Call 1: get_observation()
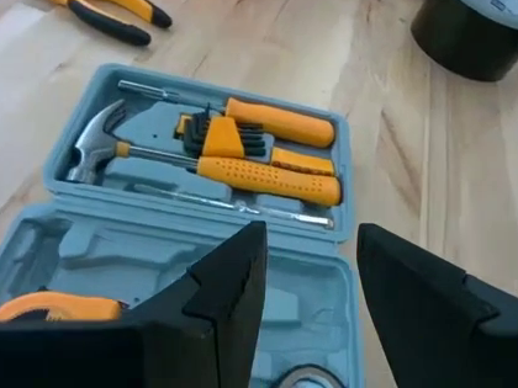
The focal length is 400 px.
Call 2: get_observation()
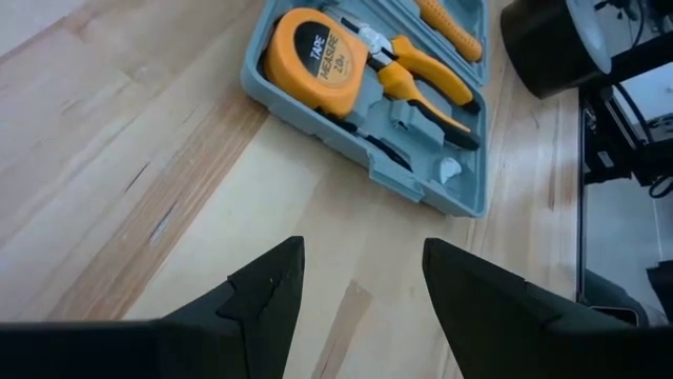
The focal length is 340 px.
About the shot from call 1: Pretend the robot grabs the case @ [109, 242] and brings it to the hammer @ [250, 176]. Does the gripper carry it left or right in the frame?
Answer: right
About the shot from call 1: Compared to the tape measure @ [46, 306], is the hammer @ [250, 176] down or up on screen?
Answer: up
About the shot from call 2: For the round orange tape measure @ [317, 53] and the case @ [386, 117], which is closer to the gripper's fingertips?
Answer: round orange tape measure
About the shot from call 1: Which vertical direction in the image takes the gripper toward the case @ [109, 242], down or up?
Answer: down
